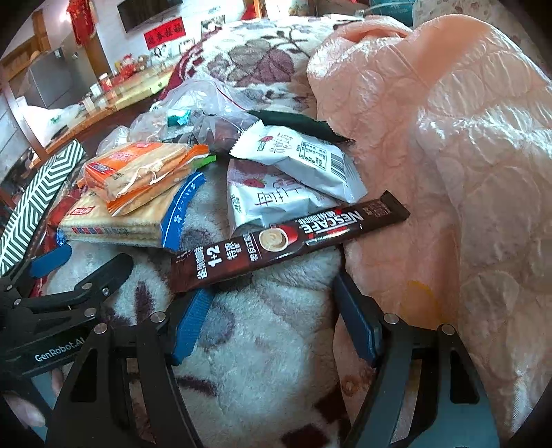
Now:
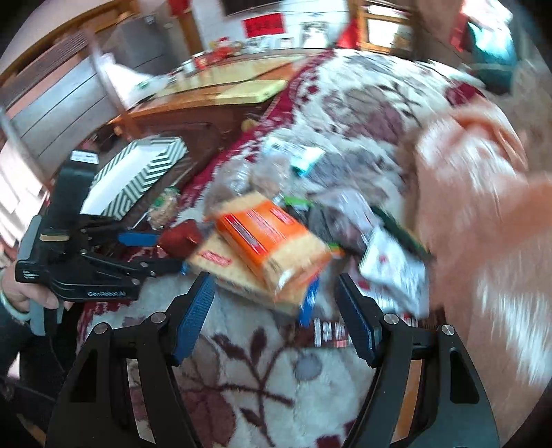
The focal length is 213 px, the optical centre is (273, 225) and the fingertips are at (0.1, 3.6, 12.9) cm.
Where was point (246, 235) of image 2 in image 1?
[101, 168]
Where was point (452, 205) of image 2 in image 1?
[349, 84]
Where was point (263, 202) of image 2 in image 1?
[130, 144]
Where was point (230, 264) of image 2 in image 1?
[93, 209]
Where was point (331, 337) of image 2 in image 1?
[221, 260]
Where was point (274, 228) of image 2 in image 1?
[130, 154]
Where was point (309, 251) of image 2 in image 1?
[163, 155]
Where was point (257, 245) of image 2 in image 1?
[107, 169]
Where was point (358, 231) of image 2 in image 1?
[226, 122]
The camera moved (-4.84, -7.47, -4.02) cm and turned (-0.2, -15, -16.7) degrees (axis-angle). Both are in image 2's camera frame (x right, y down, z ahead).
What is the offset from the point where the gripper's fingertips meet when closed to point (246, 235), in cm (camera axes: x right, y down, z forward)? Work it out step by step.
In image 1: (101, 168)
Lens distortion: too large to triangulate
Depth ≈ 17.1 cm
Right of the camera = (x − centre x) × depth ÷ focal length = (246 − 273) × 17.1 ÷ 213 = -2.2 cm
Down from the camera = (y − centre y) × depth ÷ focal length = (235 − 225) × 17.1 ÷ 213 = 0.8 cm
From the fingertips = (right, down, depth) − fingertips = (-2.2, 0.8, 17.1) − (0.1, 3.6, 12.9) = (-2.3, -2.8, 4.2) cm
Is that point where the fingertips would close? no
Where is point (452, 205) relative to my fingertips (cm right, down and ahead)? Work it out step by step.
In image 1: (349, 84)
Lens distortion: too large to triangulate
Depth ≈ 15.8 cm
Right of the camera ≈ 18.1 cm
Down from the camera ≈ -2.0 cm
From the fingertips = (right, down, depth) − fingertips = (18.1, -2.0, 15.8) − (0.1, 3.6, 12.9) = (18.0, -5.6, 2.9) cm
Is that point where the fingertips would close? no
